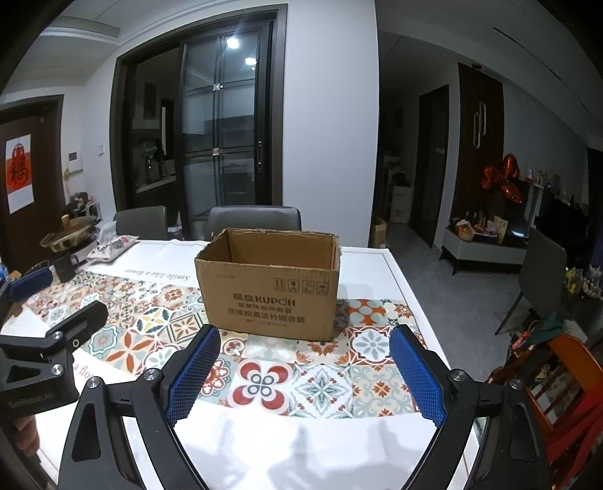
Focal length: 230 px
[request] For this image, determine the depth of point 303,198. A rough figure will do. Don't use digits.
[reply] one hundred forty-eight centimetres
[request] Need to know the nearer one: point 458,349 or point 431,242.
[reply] point 458,349
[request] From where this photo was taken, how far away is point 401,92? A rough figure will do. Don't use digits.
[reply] two hundred eighty-nine centimetres
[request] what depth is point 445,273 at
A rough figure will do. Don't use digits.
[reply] two hundred seven centimetres
